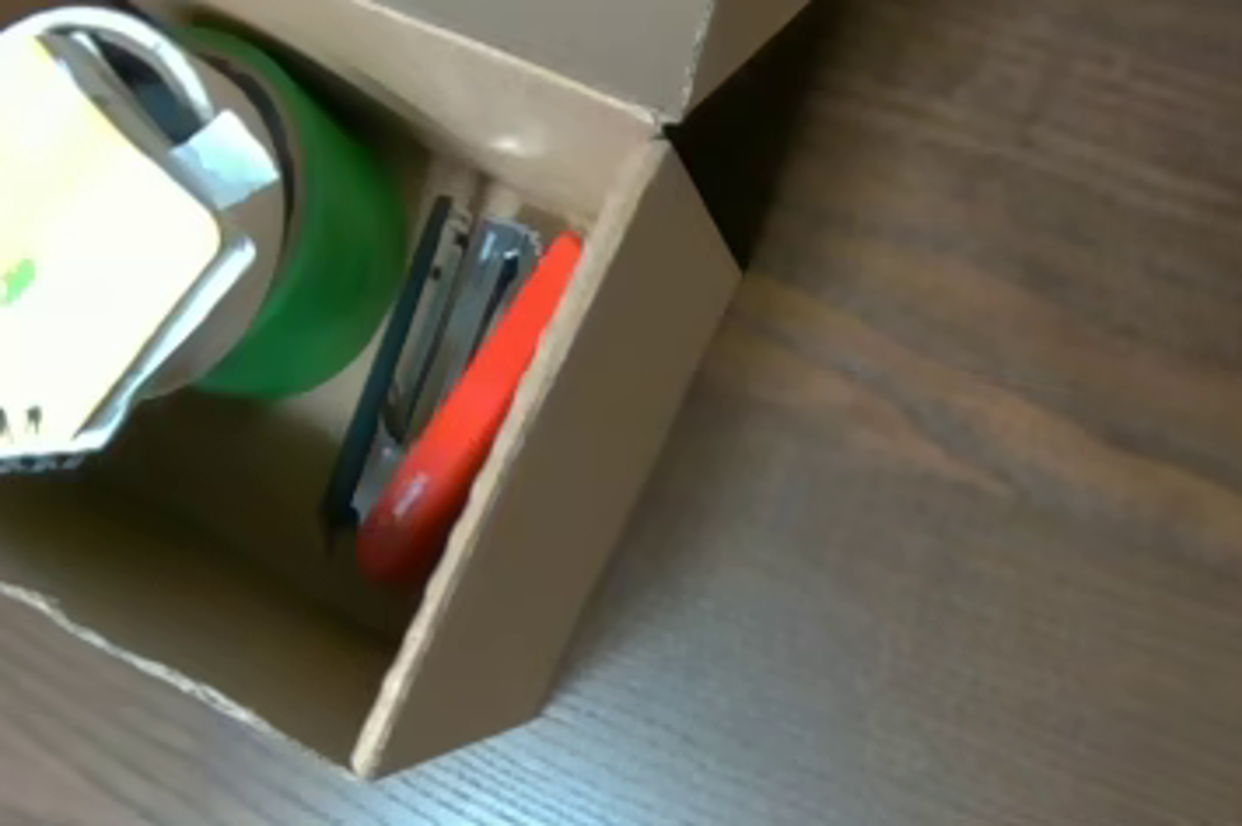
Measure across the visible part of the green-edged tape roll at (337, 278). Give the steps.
Real span ~ 8.1 cm
Opposite edges: (291, 77), (307, 391)
Span in pixels = sqrt((307 - 291)**2 + (391 - 77)**2) = 314 px
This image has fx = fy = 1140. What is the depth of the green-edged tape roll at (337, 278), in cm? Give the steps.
Depth = focal length * real span / span in pixels = 1140 * 8.1 / 314 = 29.4 cm
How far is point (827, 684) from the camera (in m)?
0.292
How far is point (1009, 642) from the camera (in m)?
0.281
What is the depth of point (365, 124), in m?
0.319
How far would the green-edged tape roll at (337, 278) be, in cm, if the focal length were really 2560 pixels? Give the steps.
Depth = focal length * real span / span in pixels = 2560 * 8.1 / 314 = 66.0 cm
